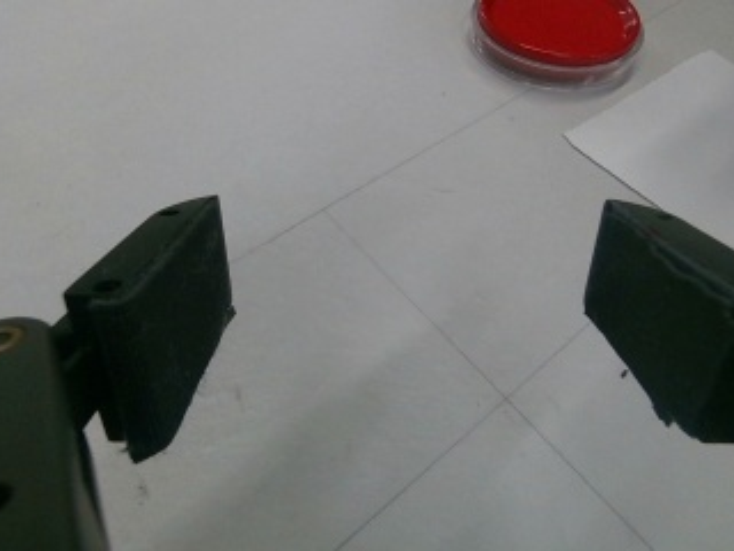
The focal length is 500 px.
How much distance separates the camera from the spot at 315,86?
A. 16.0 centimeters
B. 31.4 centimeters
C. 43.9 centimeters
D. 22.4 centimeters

D.

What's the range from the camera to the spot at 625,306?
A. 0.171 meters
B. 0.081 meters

B.

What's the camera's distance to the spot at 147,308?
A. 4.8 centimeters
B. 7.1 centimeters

B.

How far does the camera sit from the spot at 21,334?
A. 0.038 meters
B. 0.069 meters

B.

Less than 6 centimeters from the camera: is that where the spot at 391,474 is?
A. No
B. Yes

A.

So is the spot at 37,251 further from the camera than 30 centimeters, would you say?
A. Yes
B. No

B.

